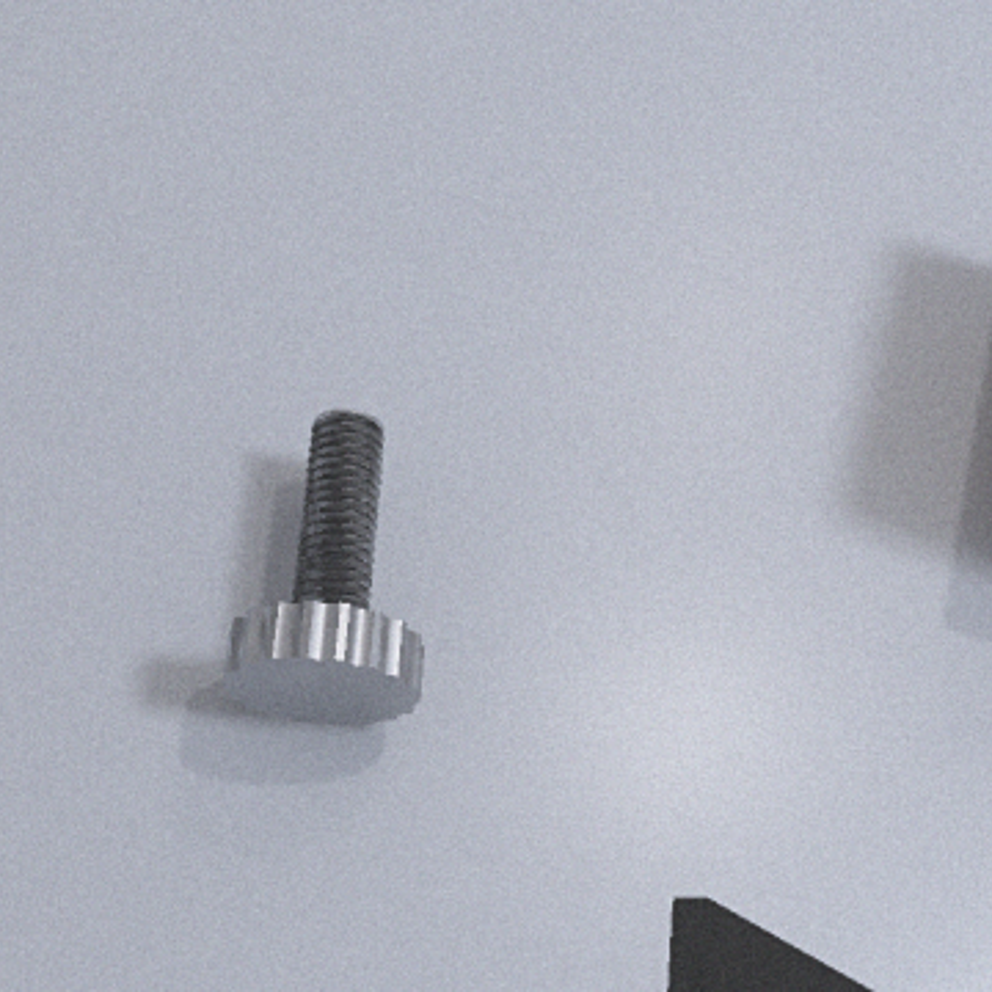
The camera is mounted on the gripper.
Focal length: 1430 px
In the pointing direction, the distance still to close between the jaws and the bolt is 0.095 m.
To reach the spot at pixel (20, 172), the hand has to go left.
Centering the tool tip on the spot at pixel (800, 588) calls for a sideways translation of 0.073 m to the right.
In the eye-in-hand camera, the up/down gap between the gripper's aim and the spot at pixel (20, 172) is 0.052 m up.
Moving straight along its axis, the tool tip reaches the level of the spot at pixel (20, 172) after 0.177 m.
